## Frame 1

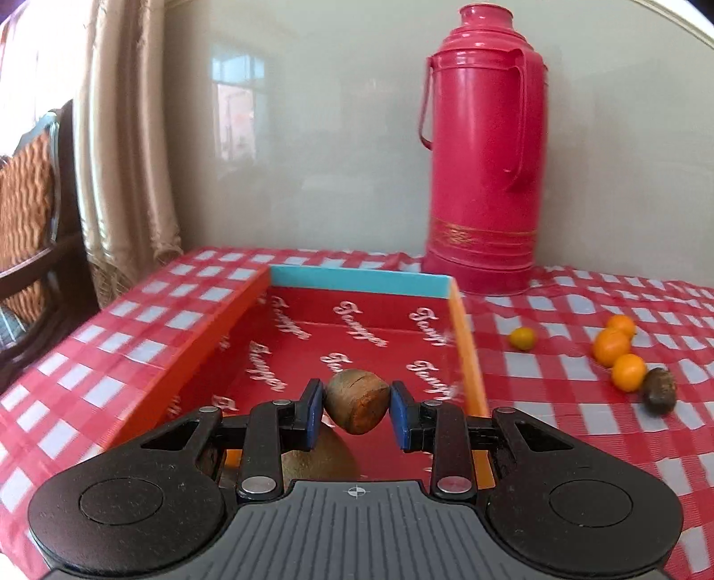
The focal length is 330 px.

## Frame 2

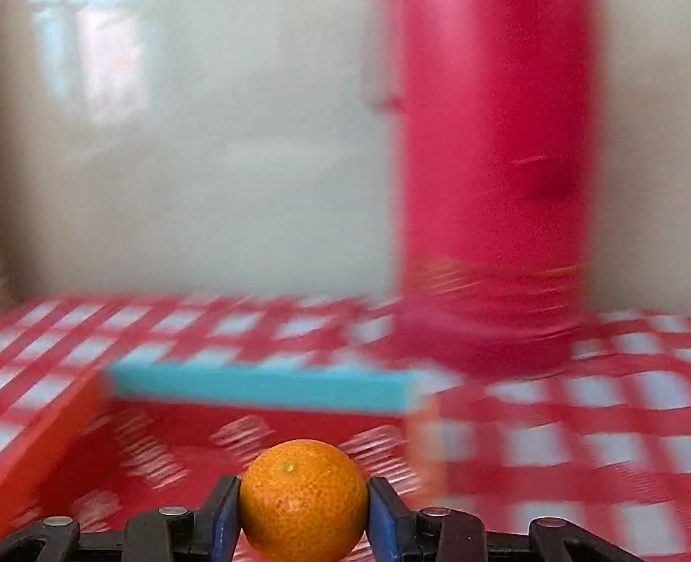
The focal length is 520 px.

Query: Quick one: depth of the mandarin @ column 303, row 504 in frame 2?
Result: 0.116 m
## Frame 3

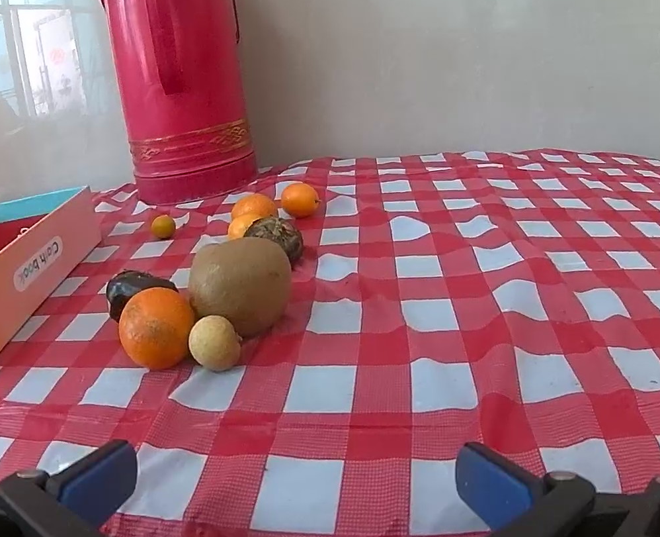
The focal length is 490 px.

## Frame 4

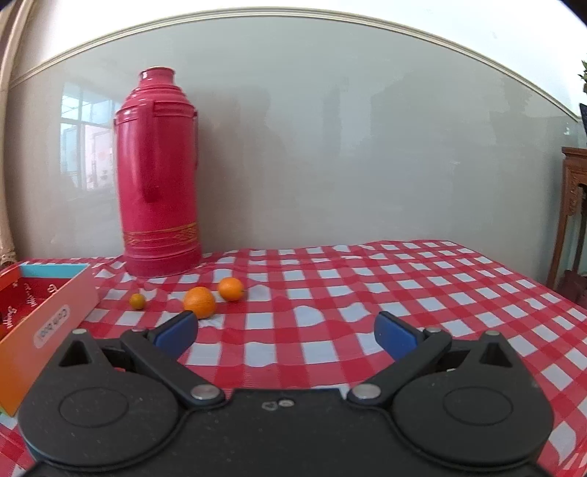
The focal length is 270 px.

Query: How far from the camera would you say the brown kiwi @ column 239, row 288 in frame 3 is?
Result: 0.250 m
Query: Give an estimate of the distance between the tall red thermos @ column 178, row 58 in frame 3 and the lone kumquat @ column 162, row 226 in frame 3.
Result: 0.188 m
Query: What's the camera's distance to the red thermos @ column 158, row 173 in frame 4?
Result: 0.374 m
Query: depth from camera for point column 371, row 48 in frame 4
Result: 0.484 m
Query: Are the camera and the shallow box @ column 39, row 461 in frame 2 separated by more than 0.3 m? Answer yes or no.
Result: no
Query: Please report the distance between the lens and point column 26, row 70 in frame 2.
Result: 0.463 m
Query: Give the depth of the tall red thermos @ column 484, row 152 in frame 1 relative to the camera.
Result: 0.305 m
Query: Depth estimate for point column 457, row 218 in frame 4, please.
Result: 0.612 m
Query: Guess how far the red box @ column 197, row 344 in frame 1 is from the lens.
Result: 0.194 m
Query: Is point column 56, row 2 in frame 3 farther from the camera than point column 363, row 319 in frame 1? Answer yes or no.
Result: yes
